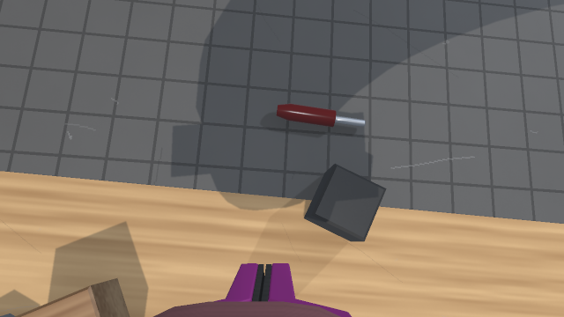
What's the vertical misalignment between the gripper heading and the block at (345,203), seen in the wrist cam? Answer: up by 1.7 centimeters
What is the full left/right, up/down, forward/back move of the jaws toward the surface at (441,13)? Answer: right by 10.5 centimeters; up by 11.7 centimeters; forward by 13.4 centimeters
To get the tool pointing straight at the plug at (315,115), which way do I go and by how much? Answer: right by 2.2 centimeters; up by 5.6 centimeters
